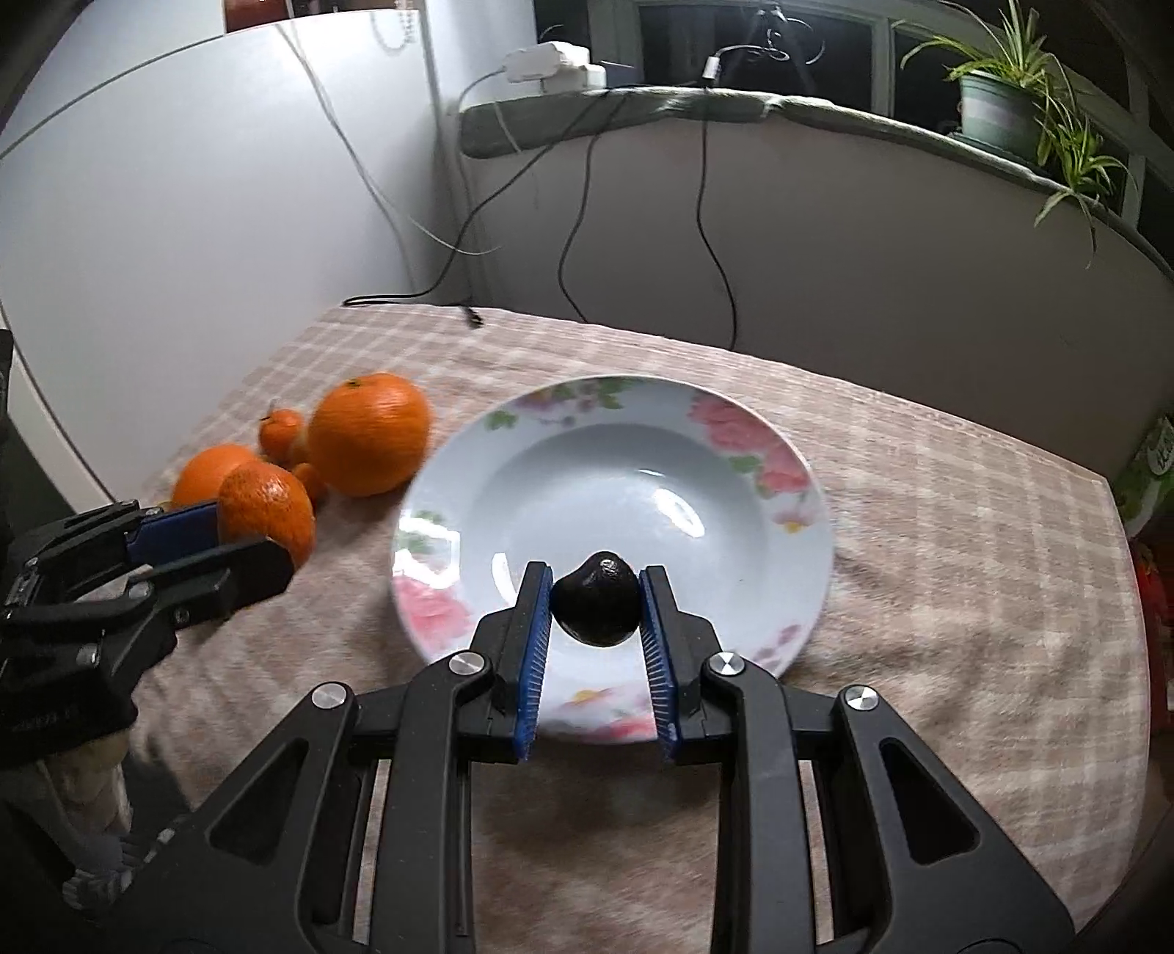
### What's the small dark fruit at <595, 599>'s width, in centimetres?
Best guess: 2.4 centimetres.

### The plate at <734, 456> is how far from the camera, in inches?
It's 8.1 inches away.

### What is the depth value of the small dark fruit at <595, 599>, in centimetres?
Maybe 10.9 centimetres.

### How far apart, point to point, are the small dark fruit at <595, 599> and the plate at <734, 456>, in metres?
Best guess: 0.124 metres.

